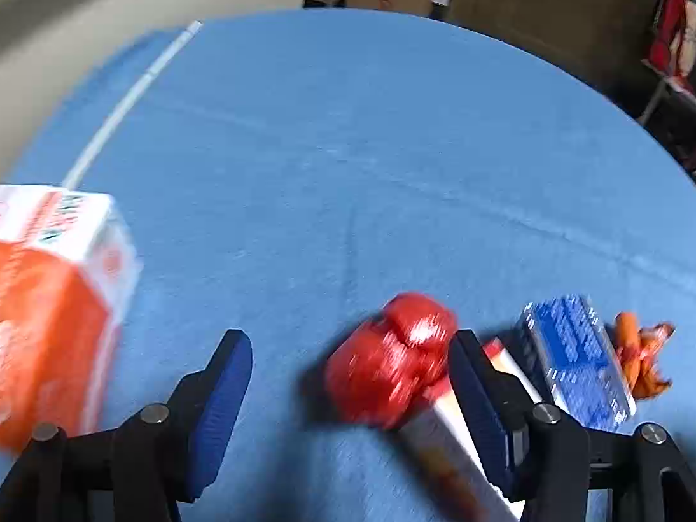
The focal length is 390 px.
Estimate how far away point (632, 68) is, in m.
1.964
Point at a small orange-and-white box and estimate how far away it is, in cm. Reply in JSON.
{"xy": [448, 454], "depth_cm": 15.1}
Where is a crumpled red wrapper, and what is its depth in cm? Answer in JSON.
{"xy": [390, 361], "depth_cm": 15.8}
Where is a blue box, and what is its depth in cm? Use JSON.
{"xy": [576, 361], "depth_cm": 17.9}
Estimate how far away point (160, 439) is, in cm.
6.5
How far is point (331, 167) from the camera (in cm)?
29.5
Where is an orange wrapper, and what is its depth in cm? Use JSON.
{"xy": [640, 352], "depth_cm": 20.1}
